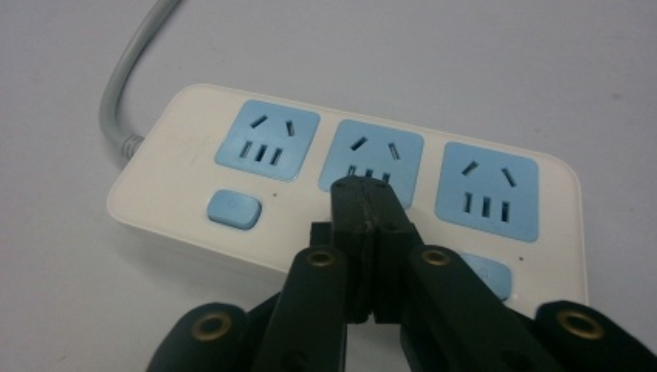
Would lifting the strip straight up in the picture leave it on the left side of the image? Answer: yes
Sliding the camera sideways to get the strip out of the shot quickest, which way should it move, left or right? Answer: right
